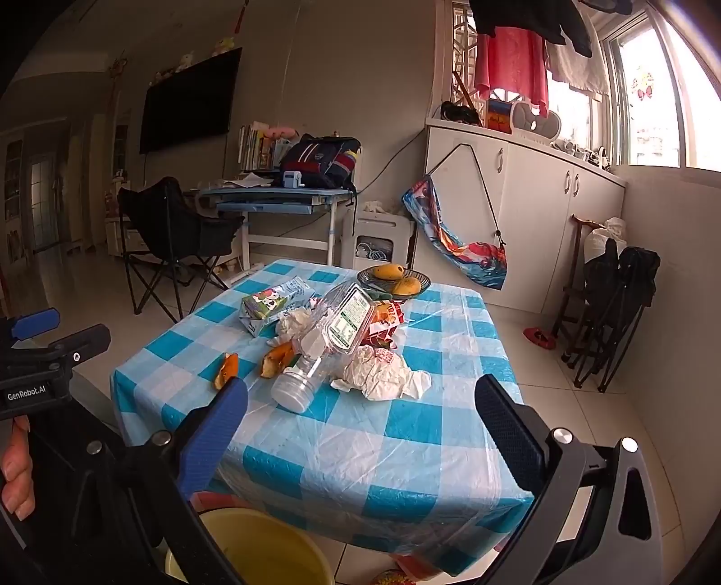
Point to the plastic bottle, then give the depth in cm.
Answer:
(322, 346), 26.5 cm

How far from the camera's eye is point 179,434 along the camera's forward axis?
6.6 cm

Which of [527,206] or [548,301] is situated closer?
[527,206]

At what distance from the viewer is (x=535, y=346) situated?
47.48 inches

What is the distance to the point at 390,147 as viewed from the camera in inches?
54.63

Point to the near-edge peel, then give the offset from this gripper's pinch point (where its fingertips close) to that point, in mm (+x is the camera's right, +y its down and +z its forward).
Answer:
(225, 369), offset (-149, 37, 143)

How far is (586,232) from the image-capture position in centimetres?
105.4

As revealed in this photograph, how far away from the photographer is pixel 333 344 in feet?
0.91

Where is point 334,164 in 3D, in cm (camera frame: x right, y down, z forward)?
(-11.8, -61.7, 113.3)

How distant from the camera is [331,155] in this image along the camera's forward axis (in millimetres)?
1125

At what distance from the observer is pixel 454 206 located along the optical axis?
1228mm

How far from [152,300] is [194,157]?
120.8cm

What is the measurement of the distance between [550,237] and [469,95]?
3.342 ft

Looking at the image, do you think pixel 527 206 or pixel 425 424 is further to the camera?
pixel 527 206

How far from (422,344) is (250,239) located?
1.52 m

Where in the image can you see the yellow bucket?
[253, 553]

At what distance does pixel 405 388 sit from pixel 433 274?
118.7 centimetres

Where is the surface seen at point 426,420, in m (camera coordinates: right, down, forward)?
(0.066, 0.118, 0.253)

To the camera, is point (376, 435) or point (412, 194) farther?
point (412, 194)

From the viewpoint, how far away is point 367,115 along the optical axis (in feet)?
4.38
